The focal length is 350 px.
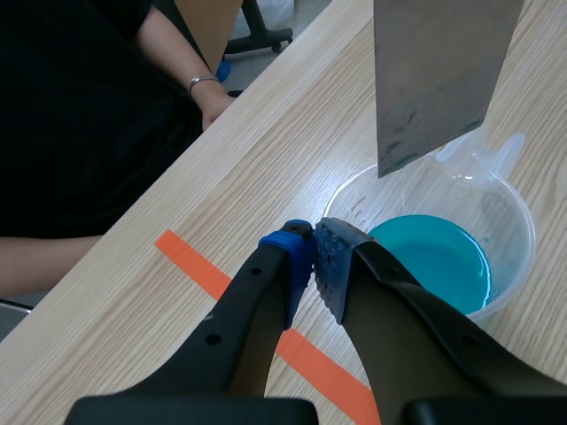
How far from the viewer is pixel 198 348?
0.214 feet

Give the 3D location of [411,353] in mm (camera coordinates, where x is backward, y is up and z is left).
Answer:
(-75, -29, -27)

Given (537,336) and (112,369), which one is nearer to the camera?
(537,336)

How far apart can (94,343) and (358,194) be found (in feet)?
0.826

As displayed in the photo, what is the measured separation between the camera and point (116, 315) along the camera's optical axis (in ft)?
0.979

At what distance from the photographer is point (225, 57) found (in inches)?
72.13

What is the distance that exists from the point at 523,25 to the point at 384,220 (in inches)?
10.54

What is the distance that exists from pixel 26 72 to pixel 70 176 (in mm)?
133

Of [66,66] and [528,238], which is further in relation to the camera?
[66,66]

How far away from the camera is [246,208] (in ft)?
1.040

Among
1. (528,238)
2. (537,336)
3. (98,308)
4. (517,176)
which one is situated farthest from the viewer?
(98,308)

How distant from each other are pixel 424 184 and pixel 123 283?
266 millimetres

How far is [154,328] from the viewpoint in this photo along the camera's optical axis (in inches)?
11.05

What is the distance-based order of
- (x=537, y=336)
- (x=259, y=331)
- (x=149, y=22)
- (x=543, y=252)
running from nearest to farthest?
1. (x=259, y=331)
2. (x=537, y=336)
3. (x=543, y=252)
4. (x=149, y=22)

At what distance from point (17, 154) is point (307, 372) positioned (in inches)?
17.37

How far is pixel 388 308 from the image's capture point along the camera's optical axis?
0.083 m

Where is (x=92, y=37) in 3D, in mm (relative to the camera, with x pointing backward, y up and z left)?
(-480, 255, 270)

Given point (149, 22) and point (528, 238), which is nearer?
point (528, 238)

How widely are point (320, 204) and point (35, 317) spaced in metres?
0.287

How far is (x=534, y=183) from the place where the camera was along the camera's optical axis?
0.814 feet

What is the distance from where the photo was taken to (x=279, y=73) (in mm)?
408

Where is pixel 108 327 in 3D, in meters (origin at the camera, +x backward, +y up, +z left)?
(-0.295, -0.092, 0.151)

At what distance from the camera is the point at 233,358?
0.207 ft
